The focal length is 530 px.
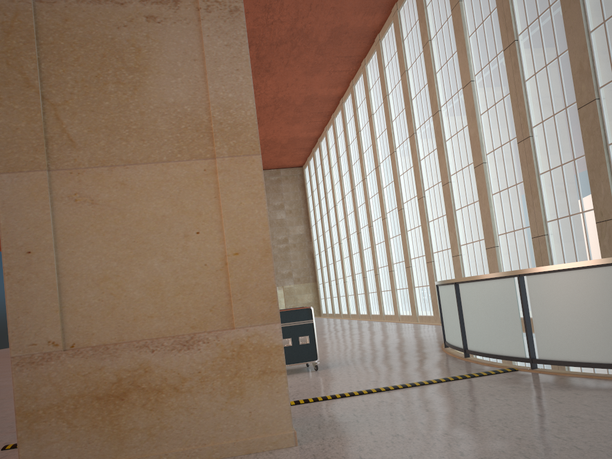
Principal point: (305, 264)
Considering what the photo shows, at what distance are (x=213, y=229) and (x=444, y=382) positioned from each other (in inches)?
200

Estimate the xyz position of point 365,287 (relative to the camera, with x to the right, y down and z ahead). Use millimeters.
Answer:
(4639, 1841, 41261)

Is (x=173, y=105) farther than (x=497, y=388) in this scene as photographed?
No

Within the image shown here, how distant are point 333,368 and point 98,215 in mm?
7816

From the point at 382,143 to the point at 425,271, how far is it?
9.62 m

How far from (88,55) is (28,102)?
2.90ft

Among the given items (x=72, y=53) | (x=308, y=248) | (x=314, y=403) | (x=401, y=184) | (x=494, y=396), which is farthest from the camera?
(x=308, y=248)

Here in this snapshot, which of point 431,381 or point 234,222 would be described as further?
point 431,381

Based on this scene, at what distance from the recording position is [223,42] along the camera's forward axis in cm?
653

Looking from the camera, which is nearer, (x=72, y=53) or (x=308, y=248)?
(x=72, y=53)

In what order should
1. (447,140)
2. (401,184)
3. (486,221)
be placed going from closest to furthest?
(486,221) → (447,140) → (401,184)

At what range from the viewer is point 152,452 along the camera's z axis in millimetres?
5981

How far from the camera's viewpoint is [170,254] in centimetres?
624

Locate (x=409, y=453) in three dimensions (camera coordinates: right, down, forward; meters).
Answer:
(1.06, 1.94, 5.43)

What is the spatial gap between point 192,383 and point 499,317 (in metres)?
6.30

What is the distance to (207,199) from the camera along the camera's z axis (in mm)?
6360

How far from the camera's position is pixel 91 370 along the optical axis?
234 inches

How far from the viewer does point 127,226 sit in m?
6.19

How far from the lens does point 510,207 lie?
67.2 ft

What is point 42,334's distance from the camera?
5906mm

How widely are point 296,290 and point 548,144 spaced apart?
44.6m

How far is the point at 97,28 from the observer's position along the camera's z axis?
633 centimetres

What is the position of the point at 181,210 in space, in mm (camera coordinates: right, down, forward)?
(-1478, -637, 6302)
